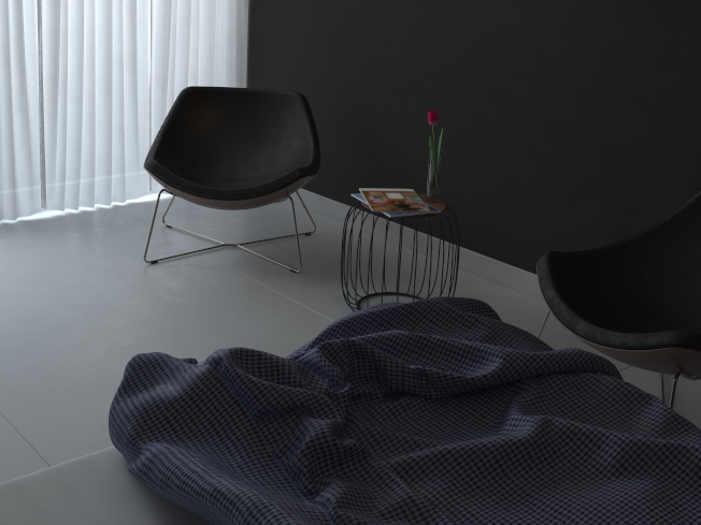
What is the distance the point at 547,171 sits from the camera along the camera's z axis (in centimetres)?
384

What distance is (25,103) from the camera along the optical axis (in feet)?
14.3

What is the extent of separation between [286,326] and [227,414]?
1.84 m

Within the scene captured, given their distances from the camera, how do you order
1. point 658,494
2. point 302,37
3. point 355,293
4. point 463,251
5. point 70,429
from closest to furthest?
point 658,494 → point 70,429 → point 355,293 → point 463,251 → point 302,37

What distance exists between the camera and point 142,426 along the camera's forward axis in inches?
68.8

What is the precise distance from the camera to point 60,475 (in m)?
1.79

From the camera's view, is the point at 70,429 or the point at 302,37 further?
the point at 302,37

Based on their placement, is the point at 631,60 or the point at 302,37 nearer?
the point at 631,60

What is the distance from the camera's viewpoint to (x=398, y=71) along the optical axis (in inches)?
171

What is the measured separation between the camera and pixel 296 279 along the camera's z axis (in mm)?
4052

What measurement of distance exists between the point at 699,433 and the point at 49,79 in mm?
3538

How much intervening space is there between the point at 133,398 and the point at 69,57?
10.3 feet

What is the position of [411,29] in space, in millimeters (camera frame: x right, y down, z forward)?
(278, -1052, 4238)

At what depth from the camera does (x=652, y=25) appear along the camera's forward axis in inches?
133

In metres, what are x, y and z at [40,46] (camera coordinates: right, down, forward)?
(-1.48, -1.03, 4.37)

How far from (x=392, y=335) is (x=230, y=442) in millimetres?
459

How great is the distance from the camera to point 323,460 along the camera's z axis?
5.46 feet

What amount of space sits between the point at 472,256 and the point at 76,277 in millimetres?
1697

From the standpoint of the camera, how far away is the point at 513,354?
6.37 ft

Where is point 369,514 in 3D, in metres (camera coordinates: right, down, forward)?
(0.03, 0.40, 1.59)

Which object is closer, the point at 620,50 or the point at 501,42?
the point at 620,50

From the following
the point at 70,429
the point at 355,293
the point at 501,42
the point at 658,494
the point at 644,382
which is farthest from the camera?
the point at 501,42

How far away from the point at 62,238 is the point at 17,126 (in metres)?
0.61
